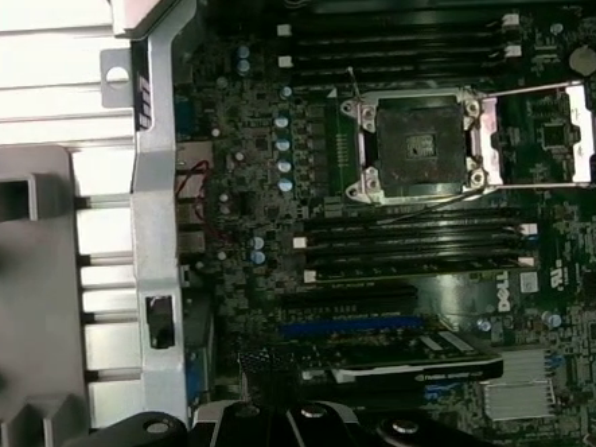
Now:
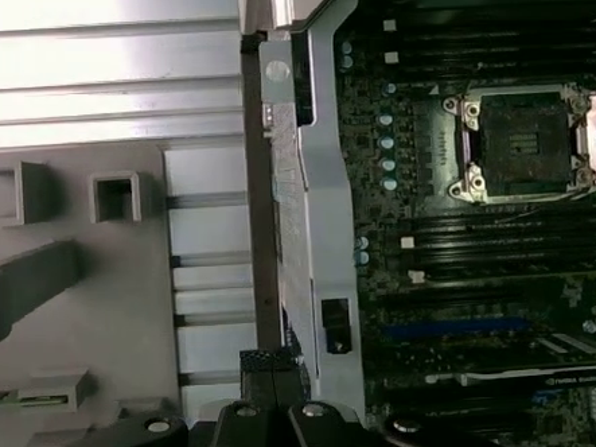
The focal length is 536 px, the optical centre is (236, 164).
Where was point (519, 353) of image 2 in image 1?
[395, 350]
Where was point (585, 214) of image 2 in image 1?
[479, 215]
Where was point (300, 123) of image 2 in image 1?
[139, 127]
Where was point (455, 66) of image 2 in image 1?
[352, 70]
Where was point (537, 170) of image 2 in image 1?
[433, 171]
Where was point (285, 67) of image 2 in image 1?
[125, 74]
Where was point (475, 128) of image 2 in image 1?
[372, 130]
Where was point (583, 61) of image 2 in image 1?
[479, 64]
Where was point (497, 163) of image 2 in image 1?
[393, 165]
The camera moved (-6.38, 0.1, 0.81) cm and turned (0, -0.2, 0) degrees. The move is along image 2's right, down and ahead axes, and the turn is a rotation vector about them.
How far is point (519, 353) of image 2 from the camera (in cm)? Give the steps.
Same point in image 1: (395, 350)
Lens distortion: small
With the camera's turn undone = (395, 350) rotated by (0, 0.2, 0) degrees = (397, 350)
Disparity in x = 397 − 519 = -122 px
Pixels from centre = 397 − 236 = 161 px
Depth = (focal length × move right − pixels from centre × move ahead) ÷ disparity = (536 × (-6.38) − 161 × 0.81) ÷ (-122) = (-3419.68 − 130.41) ÷ (-122) = -3550.09 ÷ (-122) = 29.1 cm
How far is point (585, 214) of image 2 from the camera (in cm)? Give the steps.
Same point in image 1: (479, 215)
Lens distortion: small
With the camera's turn undone = (479, 215) rotated by (0, 0.2, 0) degrees = (481, 215)
Disparity in x = 481 − 585 = -104 px
Pixels from centre = 481 − 236 = 245 px
Depth = (focal length × move right − pixels from centre × move ahead) ÷ disparity = (536 × (-6.38) − 245 × 0.81) ÷ (-104) = (-3419.68 − 198.45) ÷ (-104) = -3618.13 ÷ (-104) = 34.8 cm
